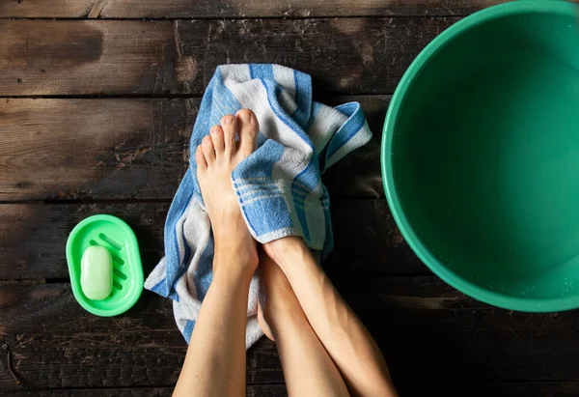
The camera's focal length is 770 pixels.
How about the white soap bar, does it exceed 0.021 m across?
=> yes
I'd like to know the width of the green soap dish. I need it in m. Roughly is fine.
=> 0.10
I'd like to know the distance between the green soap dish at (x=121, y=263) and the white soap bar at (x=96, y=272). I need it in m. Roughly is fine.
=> 0.04
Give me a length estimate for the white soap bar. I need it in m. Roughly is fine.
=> 0.07
